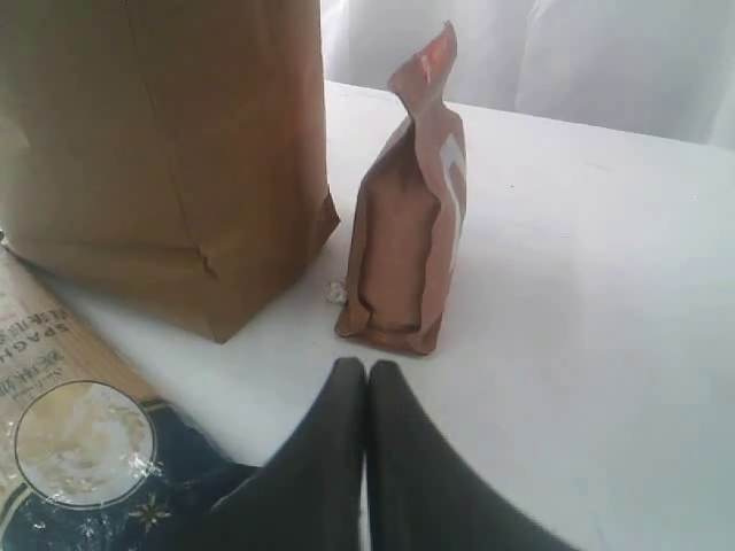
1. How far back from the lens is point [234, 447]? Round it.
30 cm
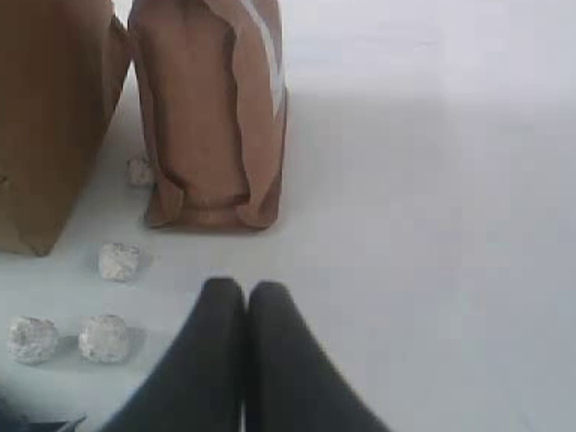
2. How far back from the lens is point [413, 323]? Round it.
32 cm
